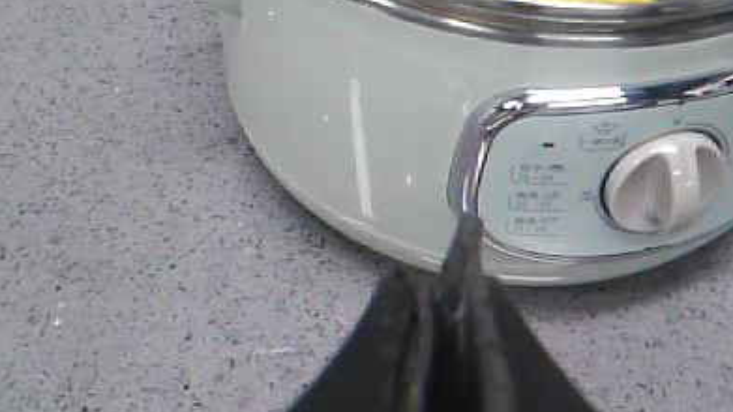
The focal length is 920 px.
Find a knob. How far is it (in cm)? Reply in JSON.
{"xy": [666, 180], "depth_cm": 27.4}
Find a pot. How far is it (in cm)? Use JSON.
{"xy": [608, 135], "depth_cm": 26.7}
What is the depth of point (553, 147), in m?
0.268
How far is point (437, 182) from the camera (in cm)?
29.0
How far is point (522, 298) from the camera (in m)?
0.349
